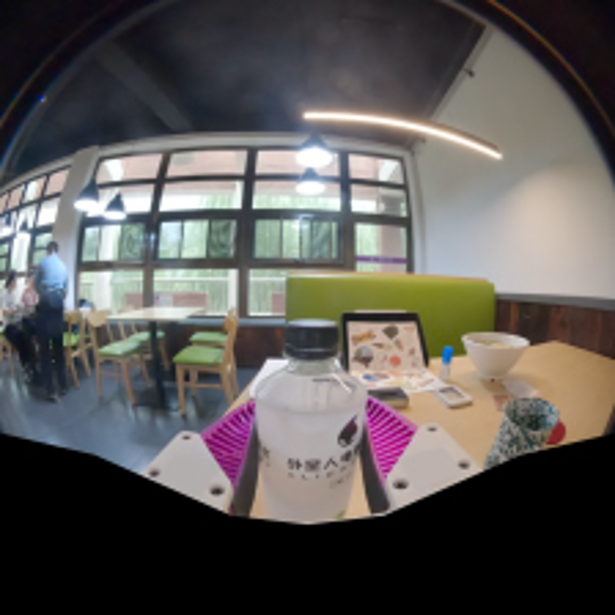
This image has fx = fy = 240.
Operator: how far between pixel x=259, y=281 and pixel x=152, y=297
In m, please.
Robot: 1.498 m
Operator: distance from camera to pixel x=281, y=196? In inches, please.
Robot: 113.5 in
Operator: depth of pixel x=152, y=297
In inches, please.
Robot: 106.1 in
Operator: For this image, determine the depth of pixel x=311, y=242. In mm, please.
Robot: 2961 mm
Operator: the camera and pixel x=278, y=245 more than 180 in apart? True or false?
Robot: False
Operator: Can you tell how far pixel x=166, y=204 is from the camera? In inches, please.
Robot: 104.5 in
